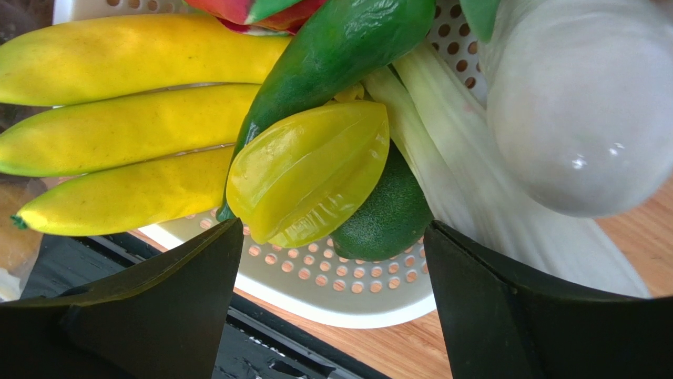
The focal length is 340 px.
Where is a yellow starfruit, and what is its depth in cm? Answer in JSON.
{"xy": [308, 173], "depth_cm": 14.7}
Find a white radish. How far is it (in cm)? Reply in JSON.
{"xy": [584, 111], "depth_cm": 8.2}
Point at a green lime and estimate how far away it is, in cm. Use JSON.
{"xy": [384, 217], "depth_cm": 19.5}
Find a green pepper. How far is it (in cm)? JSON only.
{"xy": [332, 47], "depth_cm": 12.4}
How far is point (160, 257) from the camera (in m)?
0.10
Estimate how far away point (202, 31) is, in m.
0.17
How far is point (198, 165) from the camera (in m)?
0.19
